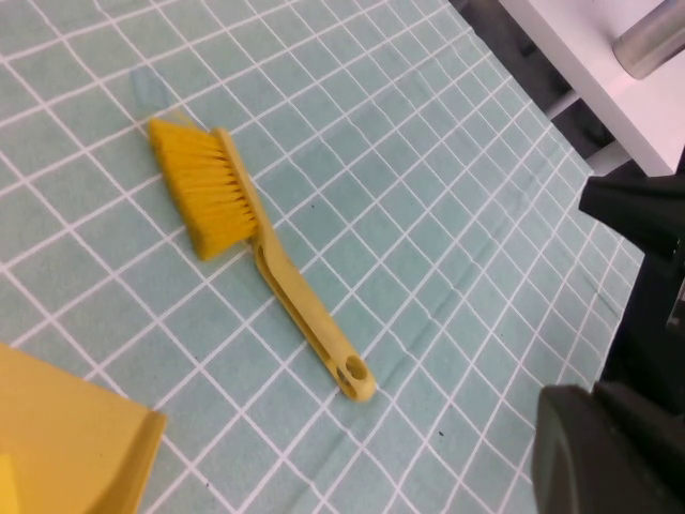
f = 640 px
Please verify whether the lens is less than 2.3m from the metal leg at (648, 44). Reply YES or NO.
YES
Please verify whether the lens is less than 0.71m from the spot at (609, 101). Reply YES or NO.
NO
Please verify whether the lens is less than 0.6m from the spot at (40, 336). Reply YES or NO.
YES
Please verify whether the lens is less than 0.7m from the spot at (286, 318). Reply YES or NO.
YES
Please verify whether the lens is less than 0.71m from the spot at (316, 280). Reply YES or NO.
YES
Please verify whether the lens is less than 2m from the spot at (670, 100). Reply YES or NO.
YES
Please report the distance between the lens and the spot at (415, 165).
about 0.627m
